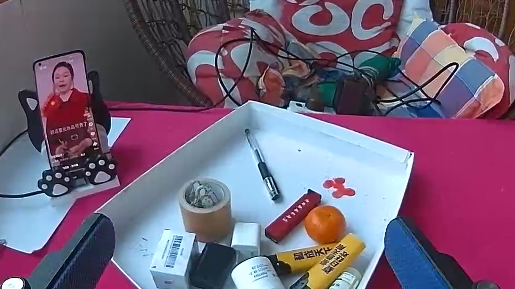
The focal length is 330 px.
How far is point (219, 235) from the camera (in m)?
0.32
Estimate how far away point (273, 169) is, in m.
0.42
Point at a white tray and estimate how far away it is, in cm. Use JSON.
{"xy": [381, 178], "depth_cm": 39.3}
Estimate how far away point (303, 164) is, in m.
0.43
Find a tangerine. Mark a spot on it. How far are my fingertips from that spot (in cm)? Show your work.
Where the fingertips would meet: pixel (248, 215), depth ≈ 13.1 cm
Tangerine: pixel (324, 223), depth ≈ 30.3 cm
Forward = object depth − fingertip depth = 30.3 − 13.1 = 17.2 cm
Right of the fingertips ≈ 7.3 cm
Down from the fingertips ≈ 5.6 cm
Distance = √(forward² + right² + down²) = √(17.2² + 7.3² + 5.6²) = 19.5 cm
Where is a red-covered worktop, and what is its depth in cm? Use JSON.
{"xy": [493, 207], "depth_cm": 32.7}
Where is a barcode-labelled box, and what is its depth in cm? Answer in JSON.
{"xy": [174, 259], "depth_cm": 26.6}
